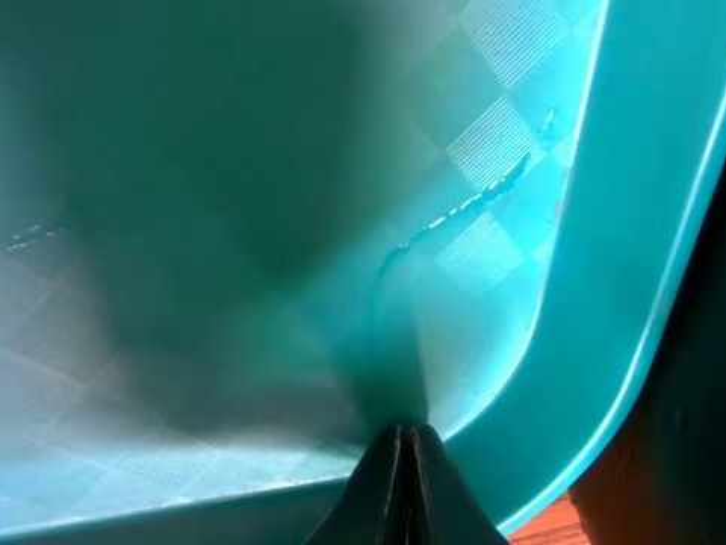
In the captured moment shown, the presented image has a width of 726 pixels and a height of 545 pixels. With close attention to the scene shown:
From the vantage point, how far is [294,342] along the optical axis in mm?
81

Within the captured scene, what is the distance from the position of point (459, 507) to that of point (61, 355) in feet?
0.20

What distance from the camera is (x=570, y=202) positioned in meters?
0.08

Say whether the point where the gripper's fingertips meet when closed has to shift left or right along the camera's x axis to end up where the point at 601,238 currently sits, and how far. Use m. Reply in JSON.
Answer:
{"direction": "right", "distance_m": 0.031}

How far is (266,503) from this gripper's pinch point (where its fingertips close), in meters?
0.03

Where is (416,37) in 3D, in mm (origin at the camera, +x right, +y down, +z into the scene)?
(7, -30, 62)

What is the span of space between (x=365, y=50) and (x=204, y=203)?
2.9 centimetres

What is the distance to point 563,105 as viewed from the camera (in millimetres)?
70

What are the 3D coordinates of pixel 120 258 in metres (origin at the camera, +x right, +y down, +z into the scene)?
(-0.032, -0.002, 0.068)

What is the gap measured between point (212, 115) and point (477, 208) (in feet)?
0.13

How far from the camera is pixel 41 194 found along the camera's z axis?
63mm

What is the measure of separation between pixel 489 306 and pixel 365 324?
2.3cm

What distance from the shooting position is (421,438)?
3.31 inches

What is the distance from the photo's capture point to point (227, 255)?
0.07 m

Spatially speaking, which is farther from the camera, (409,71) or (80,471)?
(80,471)

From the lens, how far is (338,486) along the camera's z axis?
0.10 m

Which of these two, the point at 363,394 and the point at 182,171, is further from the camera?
the point at 363,394

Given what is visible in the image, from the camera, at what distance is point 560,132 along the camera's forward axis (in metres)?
0.07

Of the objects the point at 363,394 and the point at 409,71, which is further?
the point at 363,394

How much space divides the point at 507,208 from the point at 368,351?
34mm

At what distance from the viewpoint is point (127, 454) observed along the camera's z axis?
0.09 m

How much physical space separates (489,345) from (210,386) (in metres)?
0.05

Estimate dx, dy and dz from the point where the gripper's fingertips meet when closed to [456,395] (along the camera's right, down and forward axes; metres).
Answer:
(0.010, -0.010, 0.001)

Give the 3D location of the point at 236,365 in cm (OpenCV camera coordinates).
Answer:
(-2.0, 1.5, 8.1)
